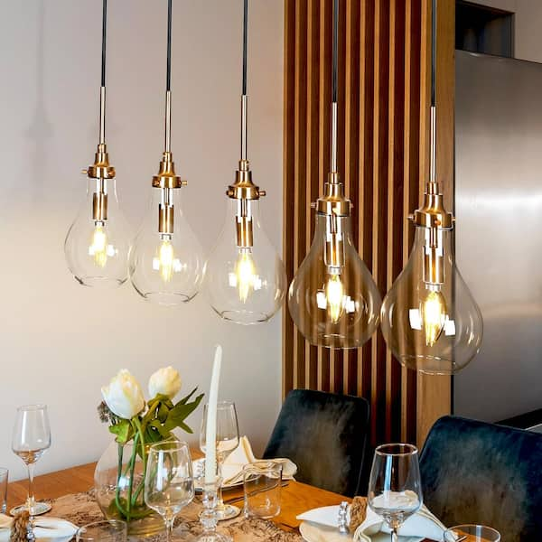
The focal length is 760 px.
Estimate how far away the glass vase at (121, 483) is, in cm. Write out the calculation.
Edge pixels: (112, 441), (142, 537)
Real span: about 22.1 cm
Span in the image = sqrt((142 - 112)^2 + (537 - 441)^2) = 101 px
Depth = focal length * real span / span in the image = 760 * 22.1 / 101 = 166.3 cm
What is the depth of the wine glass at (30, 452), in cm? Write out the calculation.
Edge pixels: (32, 405), (31, 515)
Real span: about 25.9 cm
Span in the image = sqrt((32 - 31)^2 + (515 - 405)^2) = 110 px
Depth = focal length * real span / span in the image = 760 * 25.9 / 110 = 178.9 cm
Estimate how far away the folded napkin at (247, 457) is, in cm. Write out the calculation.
Edge pixels: (221, 472), (295, 464)
Real span: about 21.3 cm
Span in the image = sqrt((295 - 221)^2 + (472 - 464)^2) = 74 px
Depth = focal length * real span / span in the image = 760 * 21.3 / 74 = 218.8 cm
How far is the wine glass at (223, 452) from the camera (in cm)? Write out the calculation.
Edge pixels: (220, 401), (219, 521)
Real span: about 29.4 cm
Span in the image = sqrt((220 - 219)^2 + (521 - 401)^2) = 120 px
Depth = focal length * real span / span in the image = 760 * 29.4 / 120 = 186.2 cm
